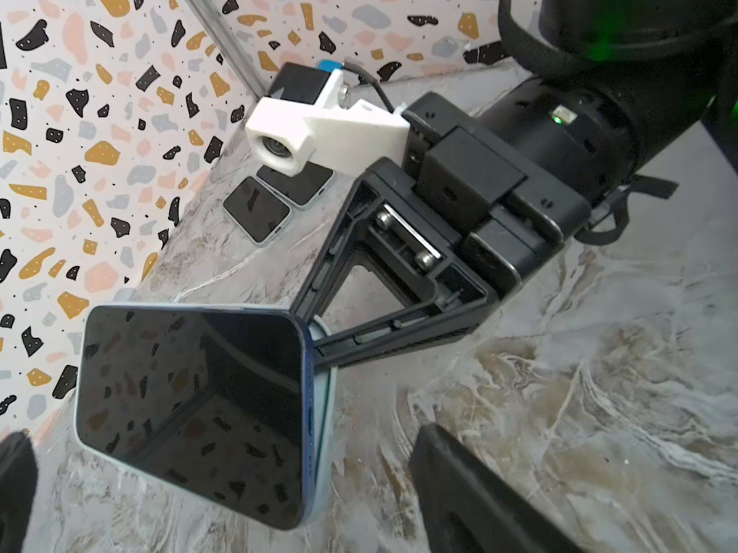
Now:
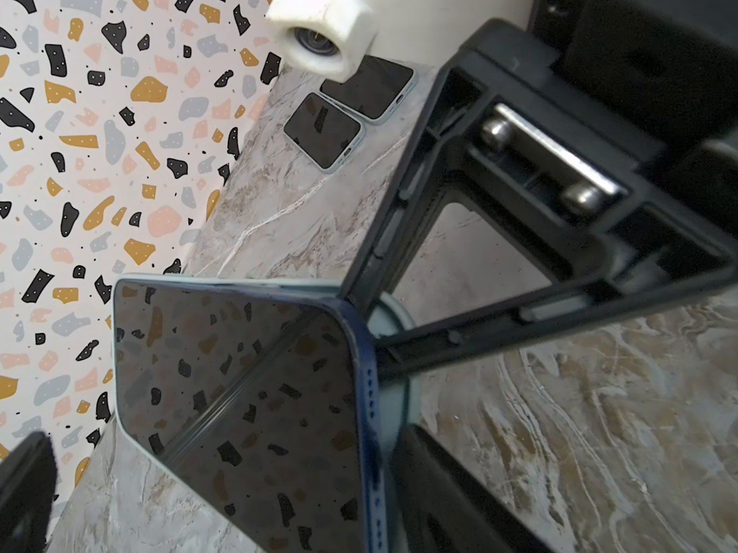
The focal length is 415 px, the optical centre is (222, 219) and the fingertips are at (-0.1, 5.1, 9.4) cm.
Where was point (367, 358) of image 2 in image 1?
[309, 349]
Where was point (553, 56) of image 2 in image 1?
[412, 182]
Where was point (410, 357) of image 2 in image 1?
[332, 353]
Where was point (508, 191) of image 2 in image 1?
[389, 254]
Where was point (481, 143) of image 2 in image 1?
[376, 225]
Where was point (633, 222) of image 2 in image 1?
[447, 274]
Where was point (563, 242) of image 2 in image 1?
[415, 284]
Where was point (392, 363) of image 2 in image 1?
[321, 357]
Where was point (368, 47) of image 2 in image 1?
[309, 156]
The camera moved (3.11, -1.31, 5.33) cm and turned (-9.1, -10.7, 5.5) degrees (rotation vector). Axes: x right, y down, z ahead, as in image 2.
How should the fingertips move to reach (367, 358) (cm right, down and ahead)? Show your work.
In image 1: (309, 349)
Lens distortion: small
With the camera's turn undone = (309, 349) rotated by (9.1, 10.7, -5.5) degrees = (399, 272)
Disparity in y = 272 - 358 = -86 px
Pixels from centre = 272 - 219 = 53 px
Depth = (focal length × move down - pixels from centre × move ahead) / disparity = (415 × (-1.31) - 53 × 5.33) / (-86) = (-543.65 - 282.49) / (-86) = -826.14 / (-86) = 9.6 cm
Right of the camera ≈ 3.4 cm
Down from the camera ≈ 3.0 cm
Offset = (right, down, depth) - fingertips = (3.4, 3.0, 9.6) - (-0.1, 5.1, 9.4) = (3.5, -2.1, 0.2) cm
Would closing now pinch that exact spot? maybe
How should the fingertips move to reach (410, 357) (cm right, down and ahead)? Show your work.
In image 1: (332, 353)
Lens distortion: small
With the camera's turn undone = (332, 353) rotated by (9.1, 10.7, -5.5) degrees = (424, 275)
Disparity in y = 275 - 357 = -82 px
Pixels from centre = 275 - 219 = 56 px
Depth = (focal length × move down - pixels from centre × move ahead) / disparity = (415 × (-1.31) - 56 × 5.33) / (-82) = (-543.65 - 298.48) / (-82) = -842.13 / (-82) = 10.3 cm
Right of the camera ≈ 4.7 cm
Down from the camera ≈ 3.2 cm
Offset = (right, down, depth) - fingertips = (4.7, 3.2, 10.3) - (-0.1, 5.1, 9.4) = (4.8, -1.9, 0.9) cm
Would closing now pinch that exact spot? no
